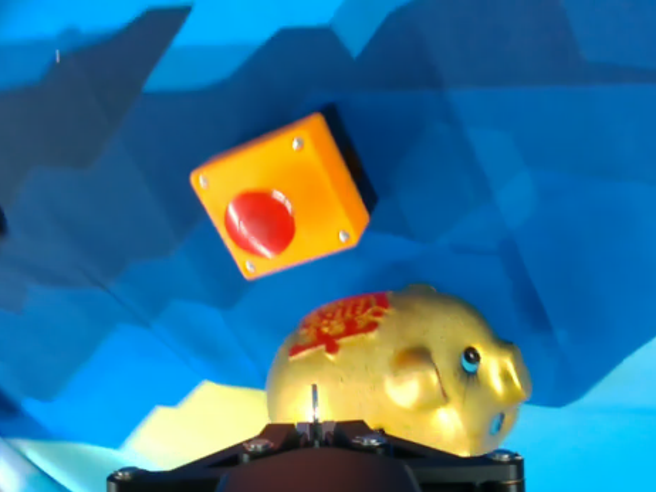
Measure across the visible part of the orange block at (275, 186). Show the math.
Real size: about 7.4 cm
Edge pixels: (254, 141), (308, 259)
Size in pixels = sqrt((308 - 254)^2 + (259 - 141)^2) = 130 px
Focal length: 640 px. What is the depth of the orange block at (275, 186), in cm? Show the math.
Distance = focal length * real size / size in pixels = 640 * 7.4 / 130 = 36.4 cm
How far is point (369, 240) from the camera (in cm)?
42.8
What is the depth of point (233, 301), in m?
0.48
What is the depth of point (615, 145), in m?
0.36
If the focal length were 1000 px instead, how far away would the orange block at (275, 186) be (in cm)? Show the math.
Distance = focal length * real size / size in pixels = 1000 * 7.4 / 130 = 56.9 cm
